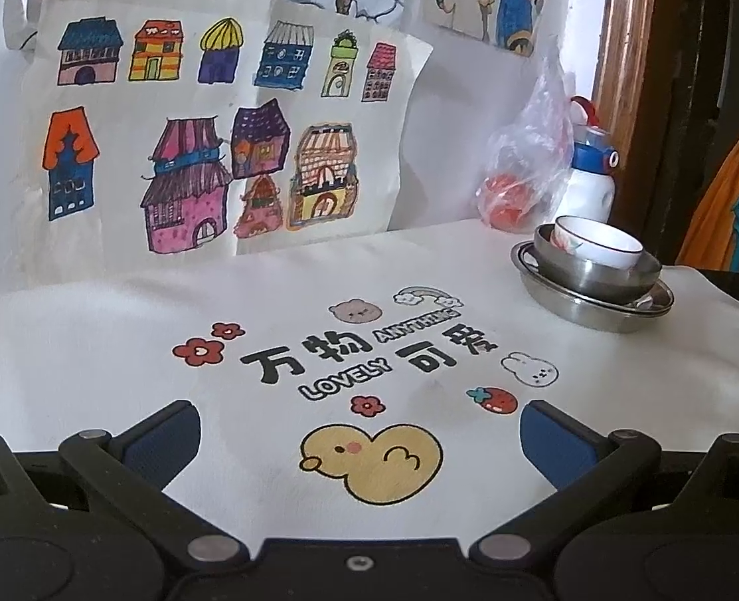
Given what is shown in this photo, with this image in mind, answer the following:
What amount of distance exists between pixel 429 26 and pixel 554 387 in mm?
394

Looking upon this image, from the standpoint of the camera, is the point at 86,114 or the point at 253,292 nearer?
the point at 86,114

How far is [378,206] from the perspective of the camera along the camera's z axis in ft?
1.725

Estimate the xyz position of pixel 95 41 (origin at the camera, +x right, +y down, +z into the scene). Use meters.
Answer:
(-0.190, -0.178, 0.272)

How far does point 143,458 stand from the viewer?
10.2 cm

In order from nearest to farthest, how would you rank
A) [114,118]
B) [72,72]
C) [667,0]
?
[72,72] → [114,118] → [667,0]

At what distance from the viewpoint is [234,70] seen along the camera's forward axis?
1.169 ft

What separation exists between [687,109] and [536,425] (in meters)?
0.909

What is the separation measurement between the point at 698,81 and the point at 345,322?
85.1cm

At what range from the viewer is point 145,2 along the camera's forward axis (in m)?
0.283

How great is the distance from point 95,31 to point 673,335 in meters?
0.547

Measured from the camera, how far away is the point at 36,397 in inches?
8.62

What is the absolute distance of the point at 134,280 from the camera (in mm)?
353

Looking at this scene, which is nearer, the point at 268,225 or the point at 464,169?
the point at 268,225

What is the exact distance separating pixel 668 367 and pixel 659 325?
8.8cm

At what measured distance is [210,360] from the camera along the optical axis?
28.3cm

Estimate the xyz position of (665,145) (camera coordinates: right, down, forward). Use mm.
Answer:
(550, -281, 770)

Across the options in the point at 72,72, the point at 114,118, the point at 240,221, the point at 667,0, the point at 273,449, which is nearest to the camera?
the point at 273,449

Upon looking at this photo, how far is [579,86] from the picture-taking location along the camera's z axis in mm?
672

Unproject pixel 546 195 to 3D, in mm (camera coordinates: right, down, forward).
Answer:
(226, -131, 594)

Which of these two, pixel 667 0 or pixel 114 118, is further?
pixel 667 0

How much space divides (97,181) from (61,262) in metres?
0.067

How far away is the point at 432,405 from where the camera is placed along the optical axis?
11.01 inches
